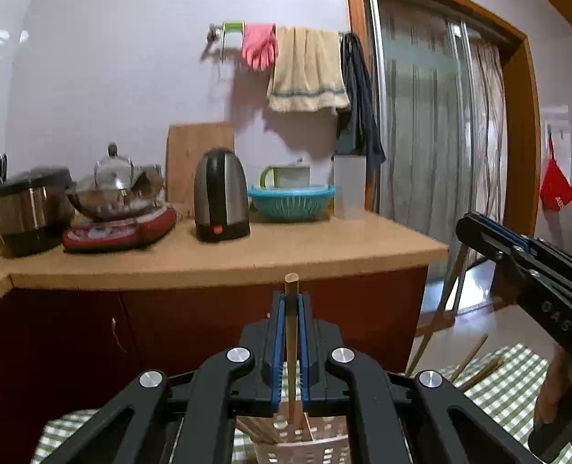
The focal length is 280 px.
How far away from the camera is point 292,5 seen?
0.91 m

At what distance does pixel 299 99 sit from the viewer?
94.2 centimetres

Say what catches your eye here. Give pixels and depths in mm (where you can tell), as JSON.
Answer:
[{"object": "green checked cloth", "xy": [514, 388]}, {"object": "teal bowl", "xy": [292, 202], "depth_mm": 829}, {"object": "pale perforated utensil basket", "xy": [305, 461], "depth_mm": 219}, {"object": "rice cooker", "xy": [35, 211]}, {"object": "upright wooden chopstick", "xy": [291, 347]}, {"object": "kettle", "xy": [221, 195], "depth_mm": 657}]

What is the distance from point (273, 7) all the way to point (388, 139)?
90.7 centimetres

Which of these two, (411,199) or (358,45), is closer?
(358,45)

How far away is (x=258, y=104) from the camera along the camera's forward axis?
39.63 inches

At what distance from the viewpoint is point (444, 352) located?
1299mm

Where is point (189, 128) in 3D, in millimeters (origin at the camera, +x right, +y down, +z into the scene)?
(-363, -387, 959)

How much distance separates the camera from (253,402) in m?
0.06

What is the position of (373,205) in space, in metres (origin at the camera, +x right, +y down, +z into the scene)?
(0.419, -0.127, 1.292)

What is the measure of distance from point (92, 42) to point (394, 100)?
5.114ft

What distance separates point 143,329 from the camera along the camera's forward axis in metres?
0.55

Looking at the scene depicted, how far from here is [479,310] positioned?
164.7cm

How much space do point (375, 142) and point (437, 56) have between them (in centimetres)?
99.3

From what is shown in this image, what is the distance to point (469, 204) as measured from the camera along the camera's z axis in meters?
1.43

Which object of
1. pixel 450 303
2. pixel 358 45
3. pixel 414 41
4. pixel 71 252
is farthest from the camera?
pixel 450 303

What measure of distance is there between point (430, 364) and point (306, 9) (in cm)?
181.5

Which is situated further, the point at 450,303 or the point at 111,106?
the point at 450,303
